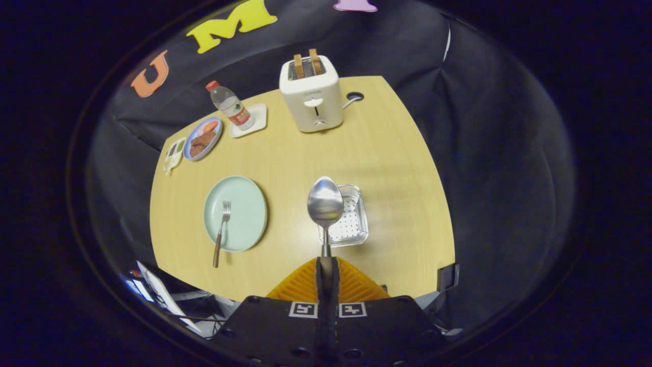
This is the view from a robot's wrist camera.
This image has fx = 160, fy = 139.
Q1. In the actual world, pixel 289,239 is how far from the toaster near 311,97?
A1. 0.342 m or so.

Q2. In terms of depth, which comes first from the camera: the toaster near 311,97 or pixel 289,239?
A2. The toaster near 311,97 is the nearer one.

Q3. Could you check which is nearer to the camera, pixel 432,268 or pixel 219,112?
A3. Pixel 432,268.

Q4. Distance of pixel 423,262 relative to pixel 219,112?
A4. That's roughly 0.901 m.

Q5. Could you figure out which of pixel 218,236 and pixel 253,105 is farther away?
A5. It's pixel 253,105.

